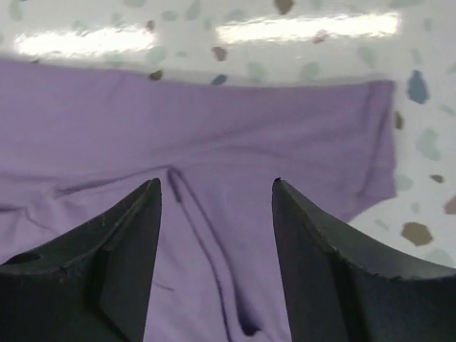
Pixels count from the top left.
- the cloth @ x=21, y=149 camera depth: 29.2 cm
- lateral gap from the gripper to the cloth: Left 15.3 cm
